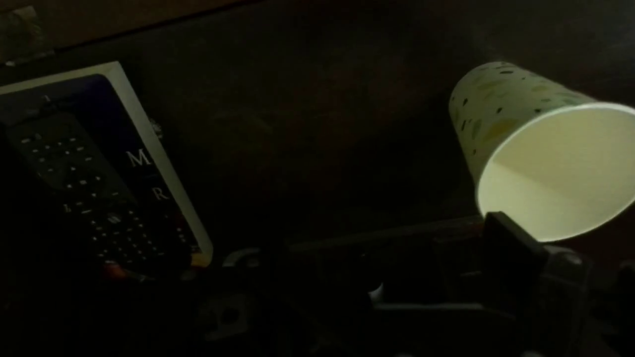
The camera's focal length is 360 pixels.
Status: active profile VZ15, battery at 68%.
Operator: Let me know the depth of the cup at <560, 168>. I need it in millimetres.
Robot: 239
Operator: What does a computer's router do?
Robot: Directs data between networks
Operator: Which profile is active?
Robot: VZ15
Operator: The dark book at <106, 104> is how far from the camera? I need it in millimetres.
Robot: 262
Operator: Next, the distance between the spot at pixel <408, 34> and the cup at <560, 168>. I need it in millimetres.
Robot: 136
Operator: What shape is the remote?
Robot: Long and rectangular
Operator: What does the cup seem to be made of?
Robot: Paper
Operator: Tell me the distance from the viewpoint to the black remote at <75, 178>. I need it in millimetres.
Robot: 266
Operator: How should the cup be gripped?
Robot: Gently, to avoid crushing it
